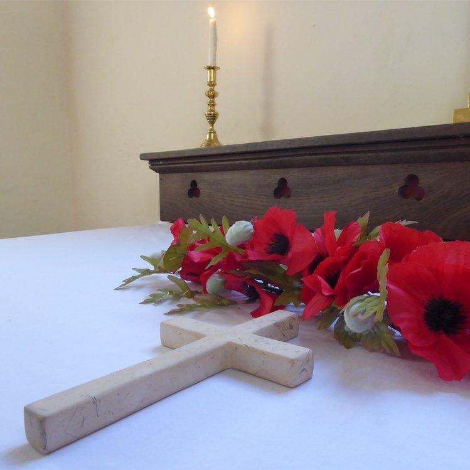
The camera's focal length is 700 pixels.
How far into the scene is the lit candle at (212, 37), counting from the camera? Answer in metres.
1.46
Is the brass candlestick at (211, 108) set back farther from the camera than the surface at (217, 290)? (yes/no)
yes
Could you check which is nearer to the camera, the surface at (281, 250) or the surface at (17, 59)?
surface at (281, 250)
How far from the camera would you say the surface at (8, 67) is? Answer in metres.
2.09
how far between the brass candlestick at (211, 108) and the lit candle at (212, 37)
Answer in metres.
0.16
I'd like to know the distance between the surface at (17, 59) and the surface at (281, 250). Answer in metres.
1.81
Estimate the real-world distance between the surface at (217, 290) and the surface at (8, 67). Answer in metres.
1.73
